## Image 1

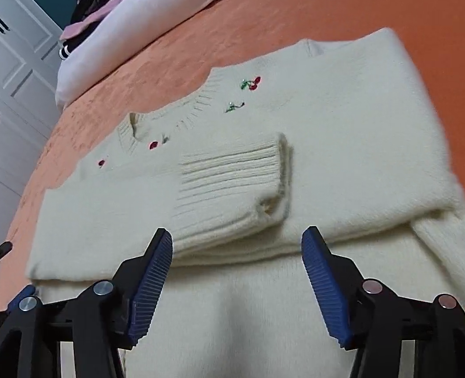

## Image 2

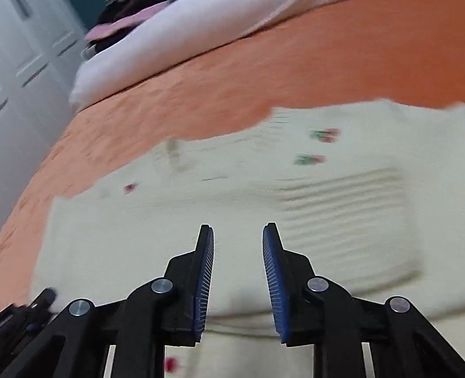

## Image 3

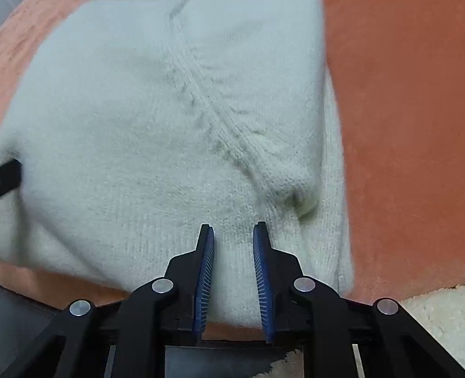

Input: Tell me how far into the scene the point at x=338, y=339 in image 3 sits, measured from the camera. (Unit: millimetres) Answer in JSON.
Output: {"answer_mm": 54}
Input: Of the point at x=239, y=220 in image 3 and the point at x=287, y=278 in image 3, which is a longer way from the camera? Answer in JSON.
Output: {"answer": "point at x=239, y=220 in image 3"}
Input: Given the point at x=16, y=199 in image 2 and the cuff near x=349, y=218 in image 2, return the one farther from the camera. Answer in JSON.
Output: {"answer": "point at x=16, y=199 in image 2"}
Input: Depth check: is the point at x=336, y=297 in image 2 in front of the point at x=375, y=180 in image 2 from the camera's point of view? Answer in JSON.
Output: {"answer": true}
